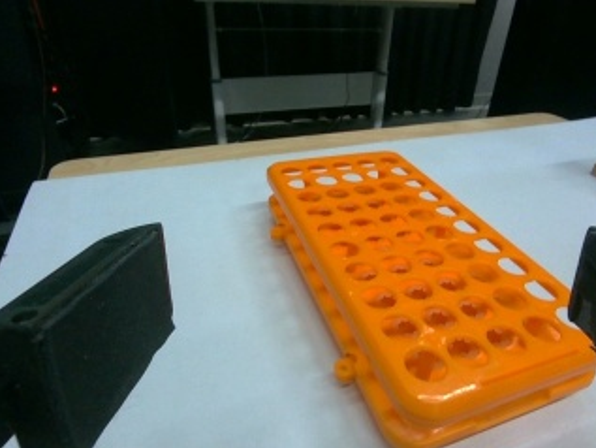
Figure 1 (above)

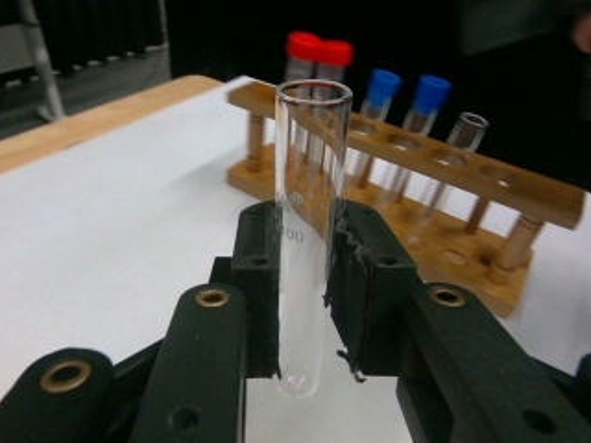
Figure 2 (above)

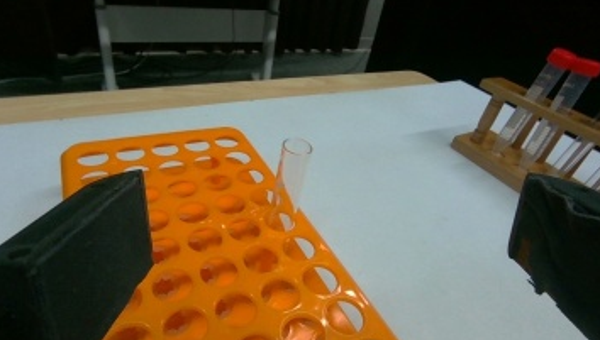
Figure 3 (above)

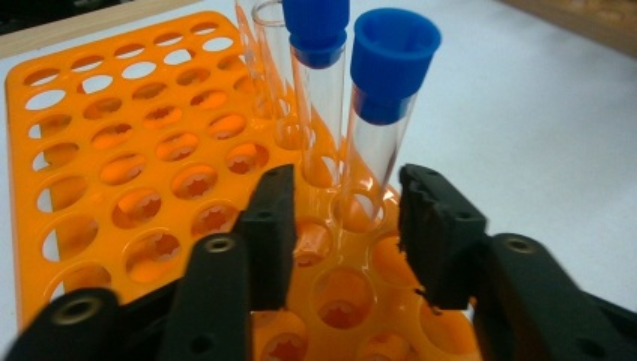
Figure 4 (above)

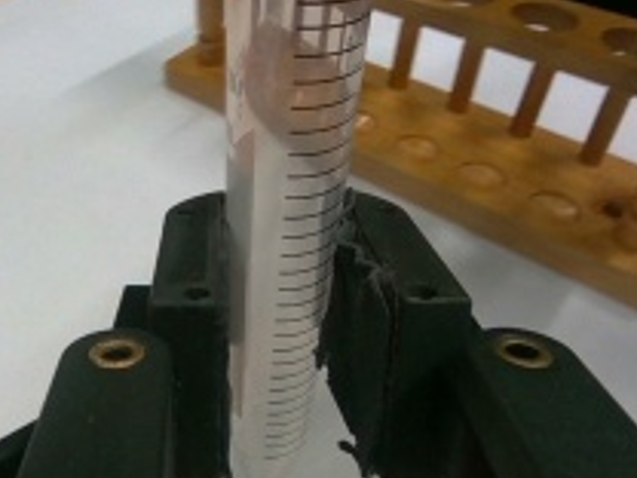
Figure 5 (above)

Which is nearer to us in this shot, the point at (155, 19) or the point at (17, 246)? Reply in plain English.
Between the point at (155, 19) and the point at (17, 246), the lens is nearest to the point at (17, 246).
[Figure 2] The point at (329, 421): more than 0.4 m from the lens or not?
No
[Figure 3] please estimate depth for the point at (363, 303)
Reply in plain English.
The point at (363, 303) sits 0.179 m from the camera.
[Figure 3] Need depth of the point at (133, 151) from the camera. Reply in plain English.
The estimated depth of the point at (133, 151) from the camera is 0.256 m.
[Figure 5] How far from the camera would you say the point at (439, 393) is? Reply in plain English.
The camera depth at the point at (439, 393) is 0.080 m.
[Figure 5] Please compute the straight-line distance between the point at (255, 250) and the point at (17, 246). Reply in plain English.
Measured in 3D, the distance from the point at (255, 250) to the point at (17, 246) is 0.200 m.
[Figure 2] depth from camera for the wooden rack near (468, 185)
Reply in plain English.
The estimated depth of the wooden rack near (468, 185) from the camera is 0.242 m.
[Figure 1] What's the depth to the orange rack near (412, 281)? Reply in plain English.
The distance between the lens and the orange rack near (412, 281) is 0.224 m.
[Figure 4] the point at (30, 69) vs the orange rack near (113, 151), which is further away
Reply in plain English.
Between the point at (30, 69) and the orange rack near (113, 151), the one lying at greater depth is the point at (30, 69).
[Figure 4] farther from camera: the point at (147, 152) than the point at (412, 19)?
Yes
